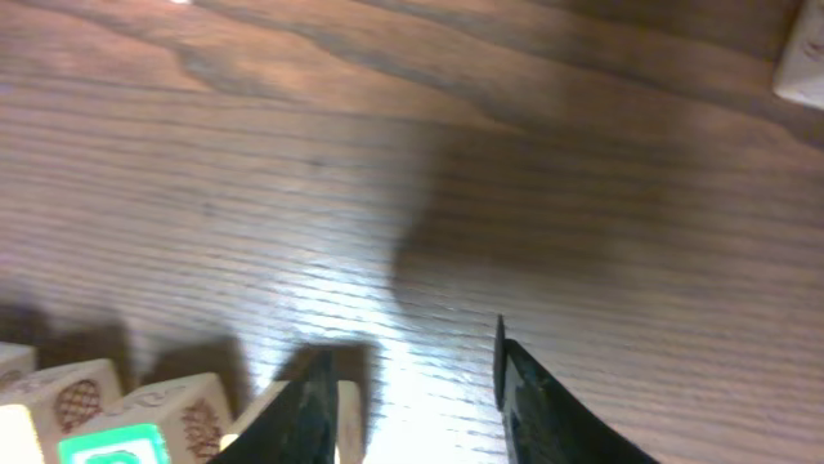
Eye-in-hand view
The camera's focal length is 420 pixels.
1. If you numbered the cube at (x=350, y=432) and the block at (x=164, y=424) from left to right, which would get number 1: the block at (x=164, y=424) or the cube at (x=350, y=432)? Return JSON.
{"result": "the block"}
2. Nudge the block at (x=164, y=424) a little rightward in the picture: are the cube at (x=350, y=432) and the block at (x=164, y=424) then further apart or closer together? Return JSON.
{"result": "closer together"}
